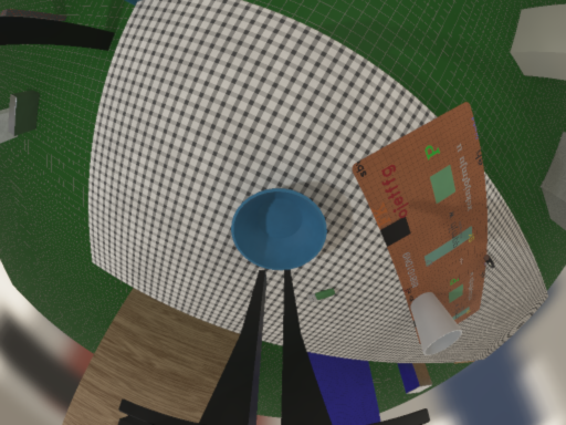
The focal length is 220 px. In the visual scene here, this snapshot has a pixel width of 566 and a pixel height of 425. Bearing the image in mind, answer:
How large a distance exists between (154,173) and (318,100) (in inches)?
8.82

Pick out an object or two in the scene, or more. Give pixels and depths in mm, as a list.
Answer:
- bowl (279,229): 288 mm
- USB stick (322,294): 339 mm
- cup (433,324): 289 mm

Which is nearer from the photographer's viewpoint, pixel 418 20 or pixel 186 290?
pixel 186 290

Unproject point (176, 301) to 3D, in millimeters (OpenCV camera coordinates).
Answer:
(-207, 172, 374)

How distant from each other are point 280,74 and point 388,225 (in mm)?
237

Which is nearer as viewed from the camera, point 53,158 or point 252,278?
point 252,278

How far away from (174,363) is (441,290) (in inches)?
50.31

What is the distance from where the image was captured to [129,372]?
0.74 meters

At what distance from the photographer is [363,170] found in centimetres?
25.4

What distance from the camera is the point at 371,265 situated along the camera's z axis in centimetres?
32.1

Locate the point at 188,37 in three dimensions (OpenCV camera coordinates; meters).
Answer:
(-0.107, -0.198, 0.181)

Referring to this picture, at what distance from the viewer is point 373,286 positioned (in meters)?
0.34

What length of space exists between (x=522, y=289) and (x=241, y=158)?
0.92 metres

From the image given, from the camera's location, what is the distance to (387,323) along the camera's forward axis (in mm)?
400

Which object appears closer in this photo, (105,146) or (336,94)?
(336,94)

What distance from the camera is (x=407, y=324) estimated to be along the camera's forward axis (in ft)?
1.34

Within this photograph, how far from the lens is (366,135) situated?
9.21 inches

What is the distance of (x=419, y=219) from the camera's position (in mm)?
283
